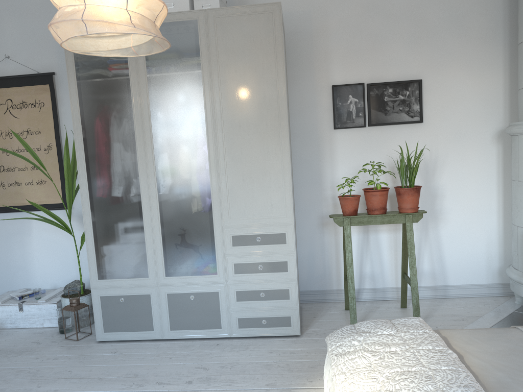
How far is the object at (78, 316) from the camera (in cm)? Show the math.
Edges: (78, 296), (78, 340)
Actual size ≈ 32.5 cm
Apparent size = 340 - 296 = 44 px
Focal length ≈ 450 px
Depth = focal length * actual size / apparent size = 450 * 32.5 / 44 = 332.4 cm
